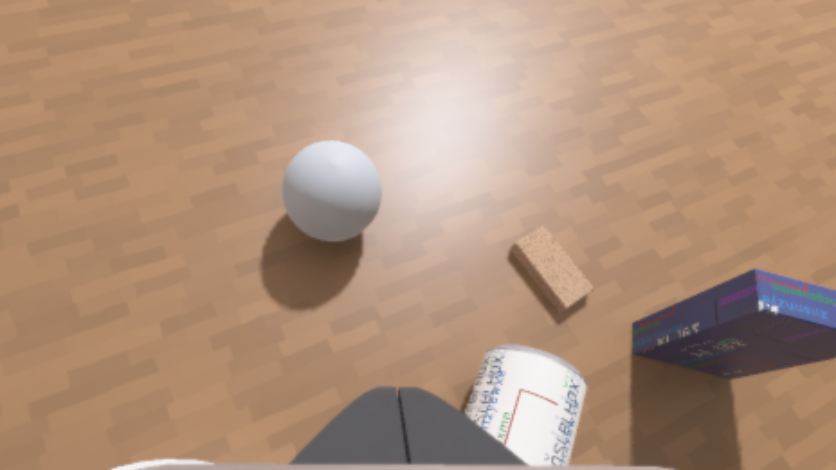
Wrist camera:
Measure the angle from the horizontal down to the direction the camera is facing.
around 61 deg
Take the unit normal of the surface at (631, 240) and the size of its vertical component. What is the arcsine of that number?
around 90 deg
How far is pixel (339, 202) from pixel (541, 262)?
around 5 inches
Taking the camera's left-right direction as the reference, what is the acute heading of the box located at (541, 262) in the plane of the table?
around 55 deg
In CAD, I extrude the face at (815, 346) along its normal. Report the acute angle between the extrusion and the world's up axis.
around 90 deg
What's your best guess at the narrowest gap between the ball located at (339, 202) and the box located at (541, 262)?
around 4 inches
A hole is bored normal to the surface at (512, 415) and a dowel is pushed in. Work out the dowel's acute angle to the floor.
around 62 deg
